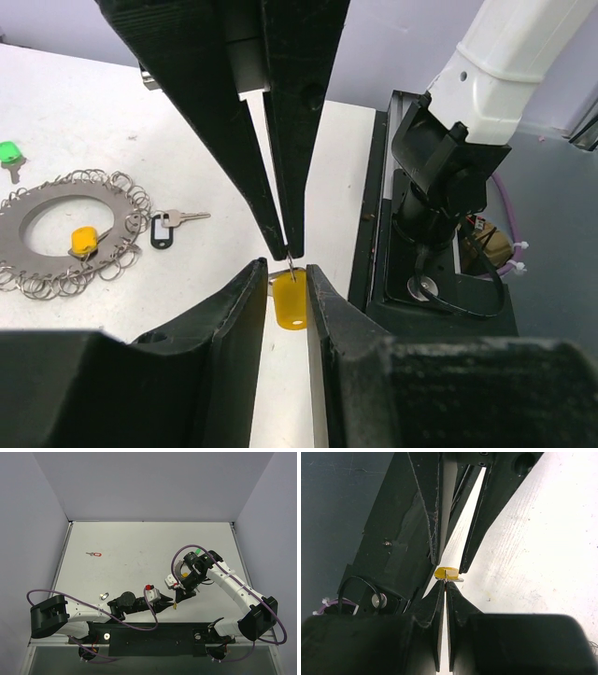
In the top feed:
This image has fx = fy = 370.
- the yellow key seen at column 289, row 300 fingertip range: 1.0 inches
